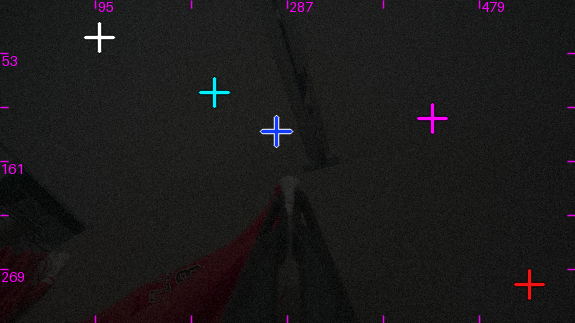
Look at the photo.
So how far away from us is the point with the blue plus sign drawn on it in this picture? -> about 62.5 centimeters
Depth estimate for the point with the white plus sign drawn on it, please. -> about 52.2 centimeters
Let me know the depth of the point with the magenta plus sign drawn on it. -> about 57.5 centimeters
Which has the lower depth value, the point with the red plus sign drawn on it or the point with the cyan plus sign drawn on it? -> the point with the red plus sign drawn on it
